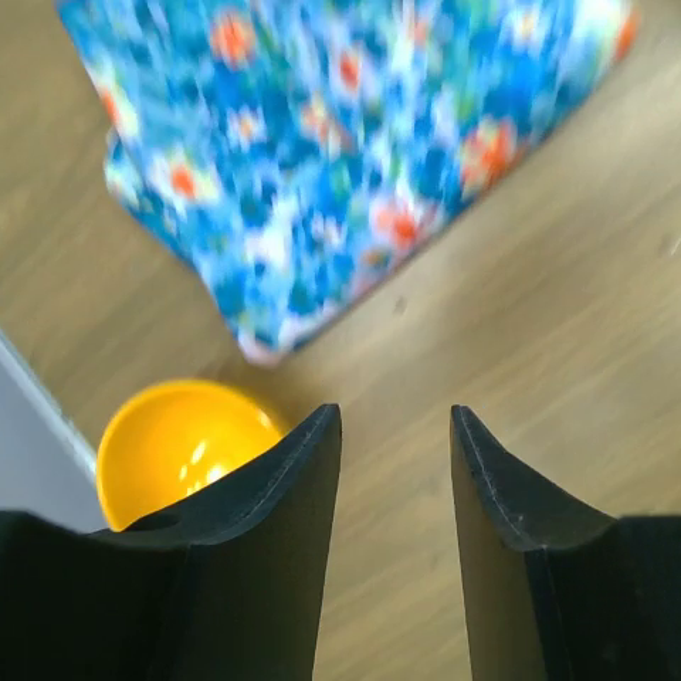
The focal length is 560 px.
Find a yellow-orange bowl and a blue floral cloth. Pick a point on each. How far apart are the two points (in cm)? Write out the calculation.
Yellow-orange bowl: pixel (182, 433), depth ≈ 32.1 cm
Blue floral cloth: pixel (295, 141), depth ≈ 27.9 cm
Offset across the image ≈ 17.1 cm
Depth offset = 32.1 - 27.9 = 4.2 cm
Distance = √(offset across the image² + depth offset²) = √(17.1² + 4.2²) = 17.6 cm
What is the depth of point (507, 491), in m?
0.087
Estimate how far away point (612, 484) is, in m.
0.327
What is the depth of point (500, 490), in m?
0.088
